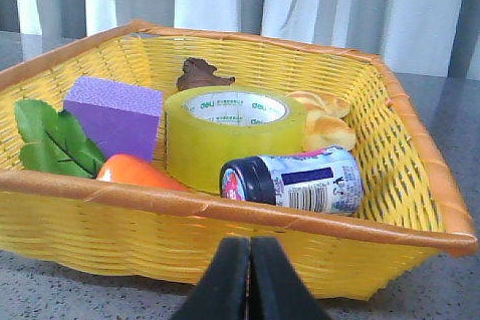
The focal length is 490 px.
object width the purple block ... 2.2 inches
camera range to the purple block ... 12.6 inches
